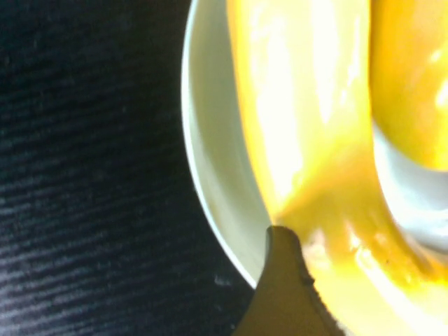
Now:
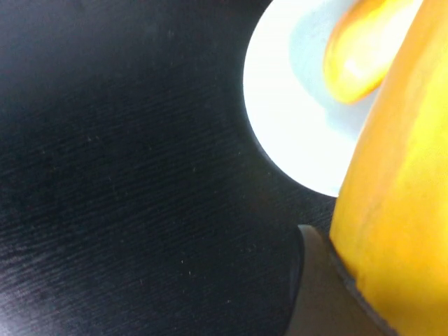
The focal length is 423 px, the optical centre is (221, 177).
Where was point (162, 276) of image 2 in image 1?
out of view
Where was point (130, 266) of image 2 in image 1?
out of view
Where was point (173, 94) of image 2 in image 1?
out of view
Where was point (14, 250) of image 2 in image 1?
out of view
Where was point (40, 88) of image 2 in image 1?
out of view
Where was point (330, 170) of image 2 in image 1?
out of view
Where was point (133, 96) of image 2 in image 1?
out of view
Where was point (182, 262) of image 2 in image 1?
out of view
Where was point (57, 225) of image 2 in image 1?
out of view
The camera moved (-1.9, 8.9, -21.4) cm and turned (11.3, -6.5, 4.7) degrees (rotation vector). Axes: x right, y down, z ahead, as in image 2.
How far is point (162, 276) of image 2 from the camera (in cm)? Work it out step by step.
Same point in image 1: out of view, so can't triangulate
Depth by eye ~ 33.1 cm
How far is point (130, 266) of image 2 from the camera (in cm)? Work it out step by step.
Same point in image 1: out of view, so can't triangulate
Depth by eye ~ 33.2 cm
